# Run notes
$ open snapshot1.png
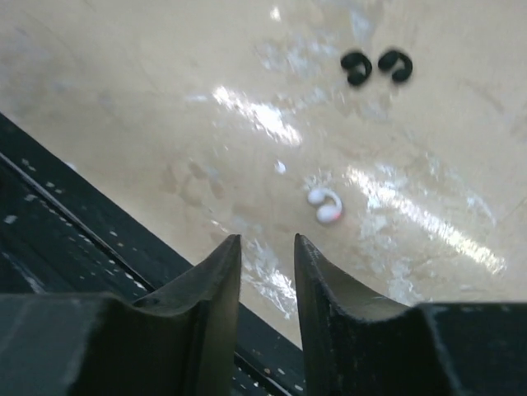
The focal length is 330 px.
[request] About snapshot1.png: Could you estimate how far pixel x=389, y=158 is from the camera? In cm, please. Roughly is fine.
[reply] approx. 24 cm
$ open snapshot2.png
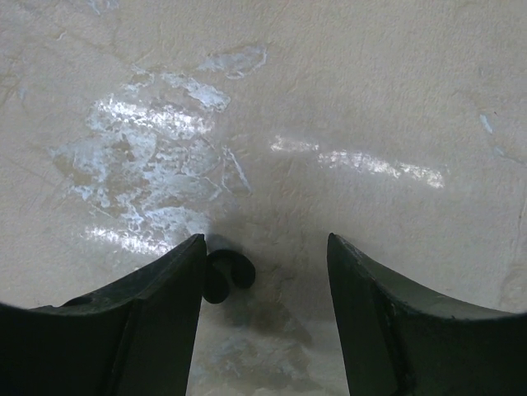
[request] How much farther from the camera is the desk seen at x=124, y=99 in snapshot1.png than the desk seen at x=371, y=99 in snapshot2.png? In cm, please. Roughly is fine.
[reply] 15 cm
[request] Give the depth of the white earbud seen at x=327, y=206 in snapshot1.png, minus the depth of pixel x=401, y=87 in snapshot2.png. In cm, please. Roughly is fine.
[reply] 10 cm
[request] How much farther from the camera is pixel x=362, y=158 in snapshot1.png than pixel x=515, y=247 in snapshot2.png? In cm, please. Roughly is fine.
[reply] 10 cm
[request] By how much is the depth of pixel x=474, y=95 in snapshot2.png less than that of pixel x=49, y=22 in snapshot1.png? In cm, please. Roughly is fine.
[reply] 18 cm
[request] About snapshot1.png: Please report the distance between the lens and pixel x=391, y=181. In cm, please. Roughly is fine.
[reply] approx. 24 cm
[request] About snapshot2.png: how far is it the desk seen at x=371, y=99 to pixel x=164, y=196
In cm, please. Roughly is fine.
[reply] approx. 11 cm
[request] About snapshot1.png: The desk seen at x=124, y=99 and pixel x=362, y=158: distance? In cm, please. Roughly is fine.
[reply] approx. 22 cm
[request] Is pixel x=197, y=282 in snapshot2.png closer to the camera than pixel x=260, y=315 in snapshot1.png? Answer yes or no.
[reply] yes
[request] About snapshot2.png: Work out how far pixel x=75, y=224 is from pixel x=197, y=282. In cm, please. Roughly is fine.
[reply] approx. 8 cm
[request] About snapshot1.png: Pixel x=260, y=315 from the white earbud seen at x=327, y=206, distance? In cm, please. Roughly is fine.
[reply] approx. 10 cm
